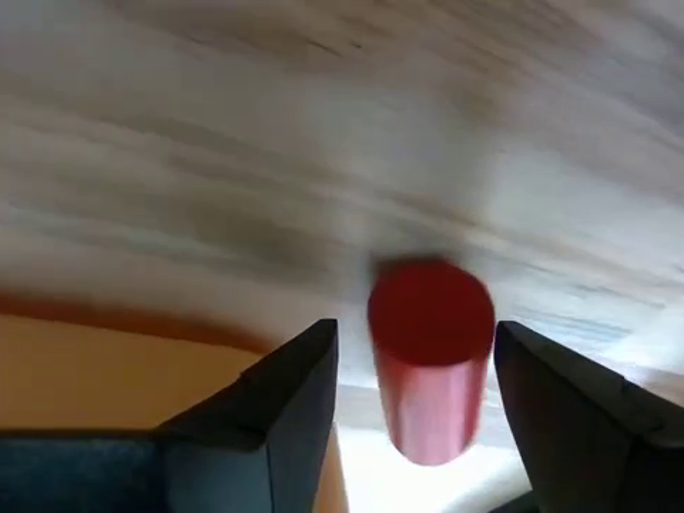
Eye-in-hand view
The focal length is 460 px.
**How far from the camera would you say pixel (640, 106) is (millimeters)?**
about 89 mm

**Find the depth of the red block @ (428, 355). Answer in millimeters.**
about 105 mm

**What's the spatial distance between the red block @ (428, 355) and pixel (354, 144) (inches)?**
about 2.0 in

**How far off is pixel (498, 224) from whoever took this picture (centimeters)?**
about 11.1 cm

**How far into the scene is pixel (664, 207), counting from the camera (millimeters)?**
about 109 mm

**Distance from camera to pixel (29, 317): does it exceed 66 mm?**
yes

